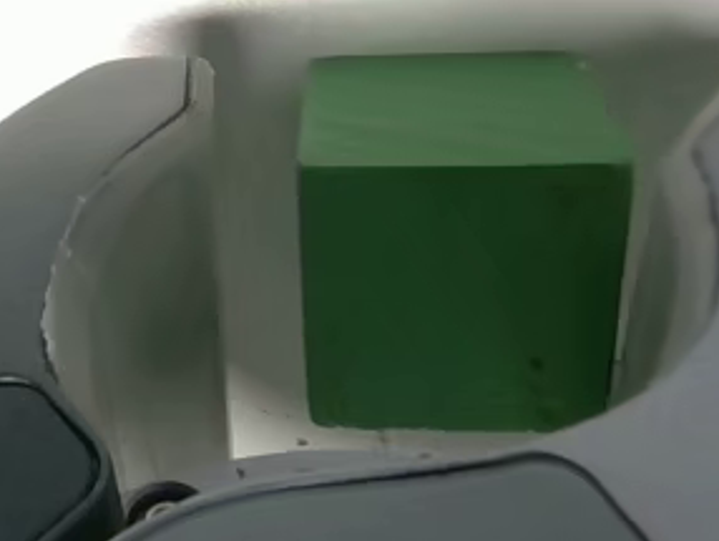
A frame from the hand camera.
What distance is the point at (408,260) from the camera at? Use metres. 0.126 m.
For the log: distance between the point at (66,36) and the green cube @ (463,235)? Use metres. 0.073 m.
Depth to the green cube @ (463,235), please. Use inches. 4.9 in.
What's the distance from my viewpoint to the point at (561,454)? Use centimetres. 6.5 cm.
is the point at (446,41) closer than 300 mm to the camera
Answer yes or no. Yes.
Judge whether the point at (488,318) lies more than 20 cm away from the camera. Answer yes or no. No.
